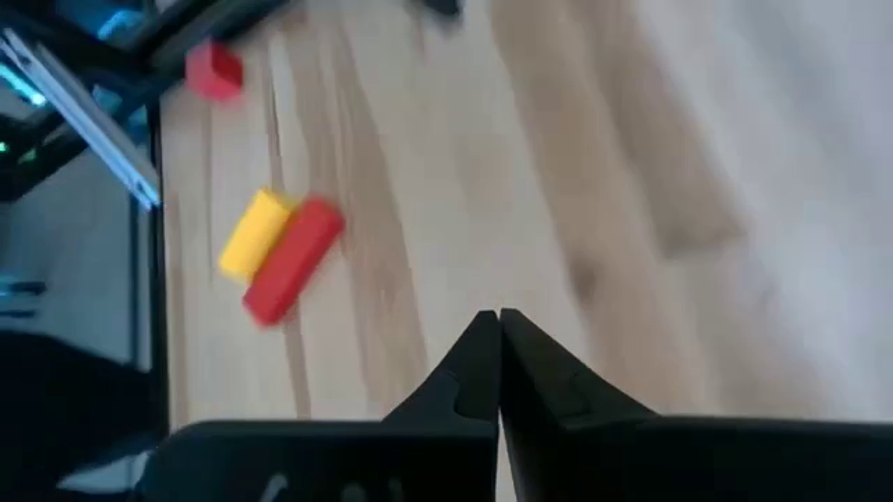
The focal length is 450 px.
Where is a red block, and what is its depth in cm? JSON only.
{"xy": [314, 225], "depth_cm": 29.6}
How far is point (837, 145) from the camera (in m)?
0.19
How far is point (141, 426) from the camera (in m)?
0.37
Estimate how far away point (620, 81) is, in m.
0.23
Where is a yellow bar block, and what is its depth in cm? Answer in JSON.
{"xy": [261, 223], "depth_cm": 30.5}
